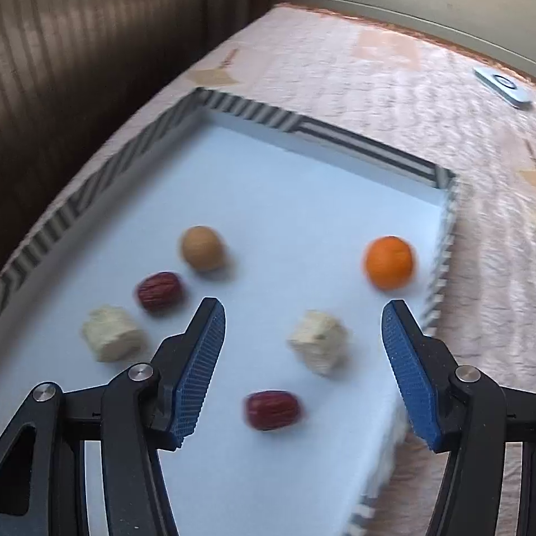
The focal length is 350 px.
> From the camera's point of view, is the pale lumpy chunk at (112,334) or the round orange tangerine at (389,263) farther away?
The round orange tangerine sits farther back.
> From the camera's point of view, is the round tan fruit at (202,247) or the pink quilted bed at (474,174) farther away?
The pink quilted bed sits farther back.
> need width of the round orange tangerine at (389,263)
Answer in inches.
The round orange tangerine at (389,263): about 1.3 inches.
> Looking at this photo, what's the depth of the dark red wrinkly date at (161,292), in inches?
Looks like 6.9 inches.
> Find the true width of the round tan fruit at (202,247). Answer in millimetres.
I'd put it at 25 millimetres.
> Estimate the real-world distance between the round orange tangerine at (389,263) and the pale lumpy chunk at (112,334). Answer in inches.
The distance is about 6.0 inches.
